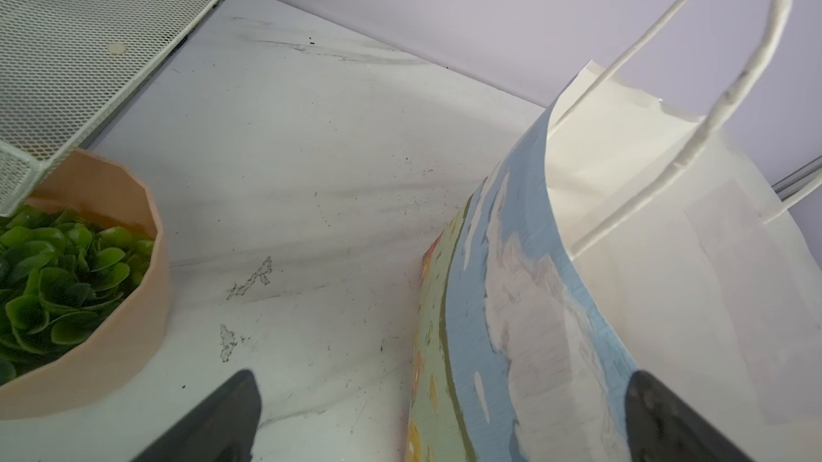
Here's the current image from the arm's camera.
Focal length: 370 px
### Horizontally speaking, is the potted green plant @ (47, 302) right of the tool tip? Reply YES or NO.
NO

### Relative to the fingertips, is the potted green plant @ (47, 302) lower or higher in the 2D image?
The potted green plant @ (47, 302) is higher in the 2D image.

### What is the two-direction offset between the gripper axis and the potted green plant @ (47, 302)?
To center the potted green plant @ (47, 302) on the tool axis, the gripper moves 7.8 inches left and 1.7 inches down.

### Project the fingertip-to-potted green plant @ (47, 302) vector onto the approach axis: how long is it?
Projected onto the approach axis, the distance from the fingertips to the potted green plant @ (47, 302) comes to 2.9 inches.

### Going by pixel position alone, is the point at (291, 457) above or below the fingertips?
In the shot, the point at (291, 457) is below the fingertips.

